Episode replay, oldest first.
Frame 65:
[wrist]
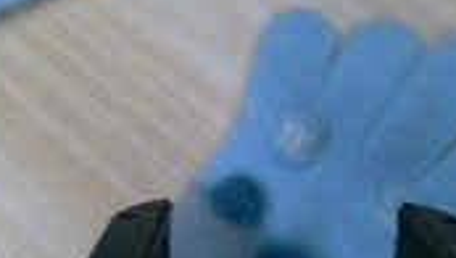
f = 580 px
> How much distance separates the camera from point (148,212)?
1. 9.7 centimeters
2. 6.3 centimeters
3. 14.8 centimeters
1
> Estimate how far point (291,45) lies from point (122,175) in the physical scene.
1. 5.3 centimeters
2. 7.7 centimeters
1
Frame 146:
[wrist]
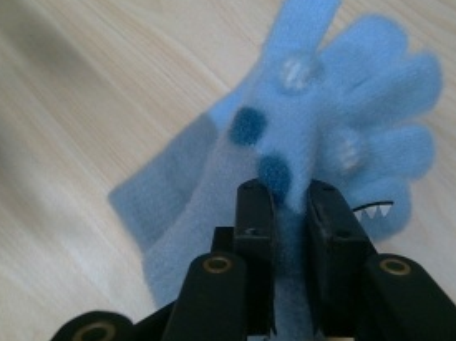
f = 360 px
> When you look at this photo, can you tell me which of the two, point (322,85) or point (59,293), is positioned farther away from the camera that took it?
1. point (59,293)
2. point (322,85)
1
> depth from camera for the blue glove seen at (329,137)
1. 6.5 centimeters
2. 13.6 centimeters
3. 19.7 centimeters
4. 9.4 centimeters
4
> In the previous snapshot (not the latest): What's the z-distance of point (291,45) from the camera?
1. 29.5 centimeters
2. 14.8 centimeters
2
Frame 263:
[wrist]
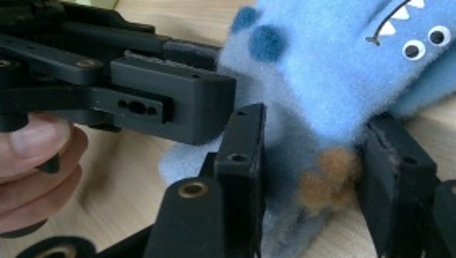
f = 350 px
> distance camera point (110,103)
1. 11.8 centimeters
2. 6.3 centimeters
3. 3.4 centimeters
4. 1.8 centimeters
1
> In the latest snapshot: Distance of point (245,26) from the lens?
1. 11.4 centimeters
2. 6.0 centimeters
1
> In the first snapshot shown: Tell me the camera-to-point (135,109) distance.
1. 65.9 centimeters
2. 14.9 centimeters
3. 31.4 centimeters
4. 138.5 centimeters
2
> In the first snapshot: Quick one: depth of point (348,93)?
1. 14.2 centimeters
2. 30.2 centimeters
1
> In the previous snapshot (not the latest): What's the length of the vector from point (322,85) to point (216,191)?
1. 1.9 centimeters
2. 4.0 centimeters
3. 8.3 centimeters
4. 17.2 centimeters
2
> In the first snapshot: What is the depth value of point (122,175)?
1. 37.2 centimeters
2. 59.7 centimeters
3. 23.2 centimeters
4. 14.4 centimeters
4
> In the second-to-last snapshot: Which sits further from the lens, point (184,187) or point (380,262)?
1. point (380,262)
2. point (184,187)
2
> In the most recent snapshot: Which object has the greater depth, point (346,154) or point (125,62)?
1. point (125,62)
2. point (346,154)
1
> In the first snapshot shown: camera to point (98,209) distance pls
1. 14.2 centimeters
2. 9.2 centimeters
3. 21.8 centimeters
1
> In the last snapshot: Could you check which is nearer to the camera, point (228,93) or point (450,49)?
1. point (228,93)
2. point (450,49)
2
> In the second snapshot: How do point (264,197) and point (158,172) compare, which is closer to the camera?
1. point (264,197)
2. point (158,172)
1
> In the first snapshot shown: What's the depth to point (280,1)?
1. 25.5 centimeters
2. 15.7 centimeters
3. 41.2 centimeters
2
